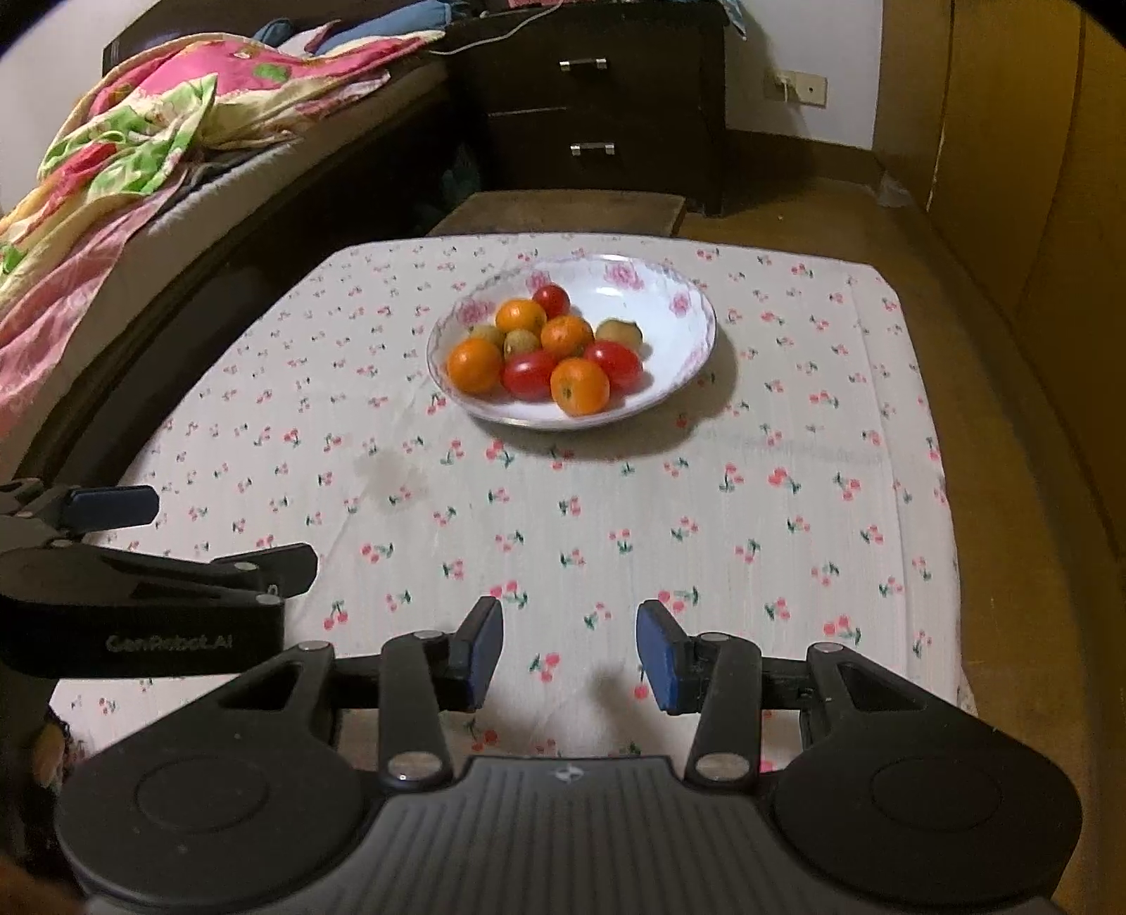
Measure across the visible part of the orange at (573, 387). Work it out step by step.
Real size ≈ 3.4 cm
Edge pixels: (550, 391), (608, 382)
Size in pixels = √((608 − 550)² + (391 − 382)²) = 59 px
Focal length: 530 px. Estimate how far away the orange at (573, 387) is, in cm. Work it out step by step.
Depth = focal length × real size / size in pixels = 530 × 3.4 / 59 = 30.5 cm
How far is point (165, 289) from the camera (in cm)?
38.8
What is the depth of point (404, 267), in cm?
47.6
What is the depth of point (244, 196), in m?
0.451
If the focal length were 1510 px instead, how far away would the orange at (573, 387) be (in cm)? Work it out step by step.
Depth = focal length × real size / size in pixels = 1510 × 3.4 / 59 = 87.0 cm
